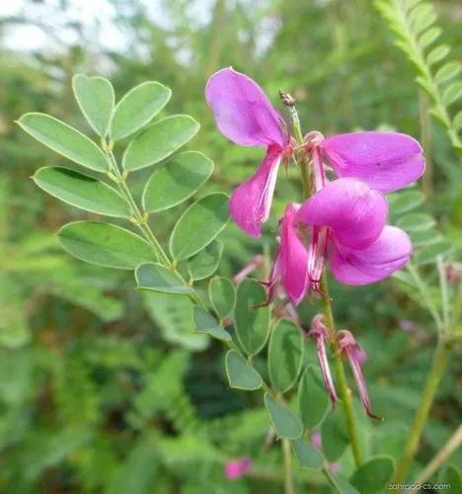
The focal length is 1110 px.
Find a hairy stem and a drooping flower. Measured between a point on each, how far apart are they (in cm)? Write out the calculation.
Hairy stem: pixel (329, 312), depth: about 16.7 cm
Drooping flower: pixel (249, 130), depth: about 16.2 cm
Gap in the image plane: about 2.9 cm
Depth gap = 16.7 - 16.2 = 0.5 cm
Total distance = sqrt(gap in the image plane^2 + depth gap^2) = sqrt(2.9^2 + 0.5^2) = 2.9 cm
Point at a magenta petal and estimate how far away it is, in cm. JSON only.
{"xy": [376, 158], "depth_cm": 15.8}
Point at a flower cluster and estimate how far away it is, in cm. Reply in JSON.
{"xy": [327, 207], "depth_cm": 15.1}
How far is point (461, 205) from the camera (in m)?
0.22
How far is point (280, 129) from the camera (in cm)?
16.0
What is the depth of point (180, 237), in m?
0.18
